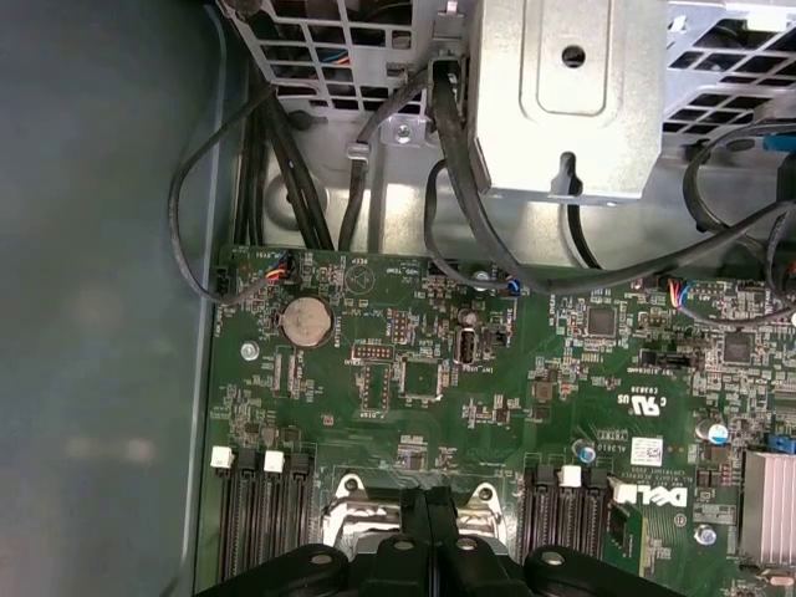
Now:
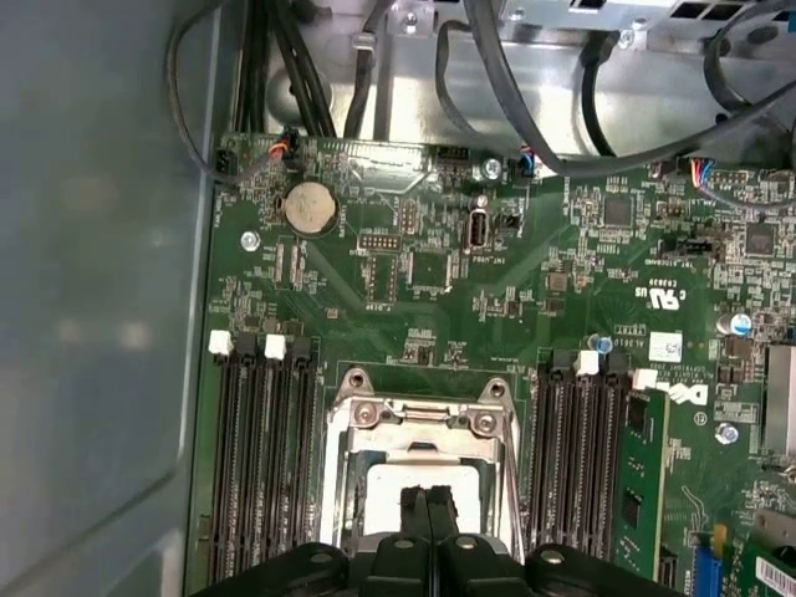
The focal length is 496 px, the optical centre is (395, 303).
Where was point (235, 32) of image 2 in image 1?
[234, 144]
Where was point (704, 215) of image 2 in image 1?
[684, 325]
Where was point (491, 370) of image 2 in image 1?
[480, 474]
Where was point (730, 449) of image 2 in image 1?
[708, 550]
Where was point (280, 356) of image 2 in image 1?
[278, 469]
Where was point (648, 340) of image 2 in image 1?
[630, 445]
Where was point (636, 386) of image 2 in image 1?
[616, 498]
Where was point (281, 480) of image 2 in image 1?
hidden
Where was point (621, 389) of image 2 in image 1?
[603, 497]
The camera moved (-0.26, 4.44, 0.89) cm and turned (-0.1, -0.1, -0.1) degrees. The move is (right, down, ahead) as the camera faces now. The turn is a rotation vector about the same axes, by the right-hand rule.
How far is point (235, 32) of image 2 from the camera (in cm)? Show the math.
Same point in image 1: (234, 144)
Lens distortion: small
With the camera's turn undone = (234, 144) rotated by (0.1, 0.1, 0.1) degrees = (235, 143)
Disparity in y = 143 - 32 = 111 px
Pixels from centre = 143 - 303 = -160 px
Depth = (focal length * move down - pixels from centre * move ahead) / disparity = (496 * 4.44 - (-160) * 0.89) / 111 = (2202.24 - (-142.4)) / 111 = 2344.64 / 111 = 21.1 cm
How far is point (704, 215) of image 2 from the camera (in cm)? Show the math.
Same point in image 1: (684, 325)
Lens distortion: small
With the camera's turn undone = (684, 325) rotated by (0.1, 0.1, 0.1) degrees = (685, 325)
Disparity in y = 325 - 215 = 110 px
Pixels from centre = 325 - 303 = 22 px
Depth = (focal length * move down - pixels from centre * move ahead) / disparity = (496 * 4.44 - 22 * 0.89) / 110 = (2202.24 - 19.58) / 110 = 2182.66 / 110 = 19.8 cm
